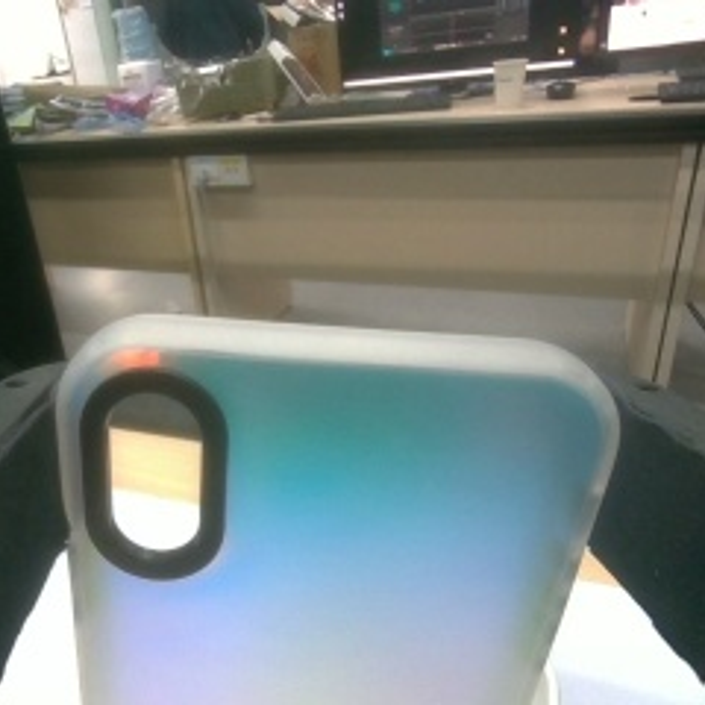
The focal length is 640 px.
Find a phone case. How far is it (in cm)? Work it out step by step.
Position in the image: (365, 583)
Edge pixels: (69, 511), (594, 511)
Span in the image = 594 - 69 = 525 px
Physical span ≈ 6.8 cm
Distance from the camera = focal length × physical span / span in the image = 640 × 6.8 / 525 = 8.3 cm
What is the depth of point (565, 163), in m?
1.403
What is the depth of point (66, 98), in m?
1.984
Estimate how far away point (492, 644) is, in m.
0.088
